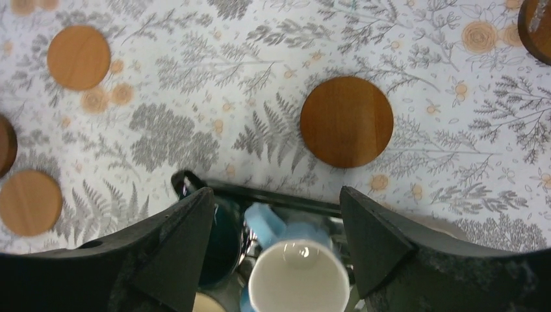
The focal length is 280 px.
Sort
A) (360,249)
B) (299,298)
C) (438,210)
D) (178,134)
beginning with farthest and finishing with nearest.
(178,134)
(438,210)
(299,298)
(360,249)

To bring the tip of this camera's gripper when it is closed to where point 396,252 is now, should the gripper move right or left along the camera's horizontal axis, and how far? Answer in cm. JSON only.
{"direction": "right", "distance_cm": 3.4}

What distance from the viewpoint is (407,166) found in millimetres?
334

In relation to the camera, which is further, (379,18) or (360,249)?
(379,18)

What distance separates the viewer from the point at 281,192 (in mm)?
349

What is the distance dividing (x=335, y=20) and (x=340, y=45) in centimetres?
3.2

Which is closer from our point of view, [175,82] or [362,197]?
[362,197]

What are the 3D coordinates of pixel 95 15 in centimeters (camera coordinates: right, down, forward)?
(-25.3, -19.8, 38.4)

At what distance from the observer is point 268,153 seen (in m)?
0.352

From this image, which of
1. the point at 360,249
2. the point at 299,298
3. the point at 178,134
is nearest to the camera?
the point at 360,249

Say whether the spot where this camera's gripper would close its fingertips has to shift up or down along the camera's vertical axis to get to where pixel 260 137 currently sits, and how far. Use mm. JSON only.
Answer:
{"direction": "up", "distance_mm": 46}

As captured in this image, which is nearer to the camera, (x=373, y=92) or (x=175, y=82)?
(x=373, y=92)

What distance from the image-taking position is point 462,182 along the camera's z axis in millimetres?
327

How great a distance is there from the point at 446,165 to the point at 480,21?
177 mm

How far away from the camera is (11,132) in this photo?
0.387 m

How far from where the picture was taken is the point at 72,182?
37.9 centimetres

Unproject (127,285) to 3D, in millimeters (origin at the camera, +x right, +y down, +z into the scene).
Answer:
(-36, 30, 66)

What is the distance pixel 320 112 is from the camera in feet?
1.106

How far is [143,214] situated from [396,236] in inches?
14.12

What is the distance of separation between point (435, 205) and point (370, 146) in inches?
4.08

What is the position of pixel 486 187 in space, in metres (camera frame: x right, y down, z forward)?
(0.243, 0.033, 0.324)

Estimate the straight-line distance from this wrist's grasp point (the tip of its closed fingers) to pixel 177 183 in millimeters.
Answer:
179

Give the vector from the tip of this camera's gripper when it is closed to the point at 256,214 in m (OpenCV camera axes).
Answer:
(-0.019, 0.031, 0.100)

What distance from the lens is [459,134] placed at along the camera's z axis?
0.329 m

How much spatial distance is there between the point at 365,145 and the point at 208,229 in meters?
0.241

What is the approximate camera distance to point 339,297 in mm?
227

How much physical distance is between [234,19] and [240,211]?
246 mm
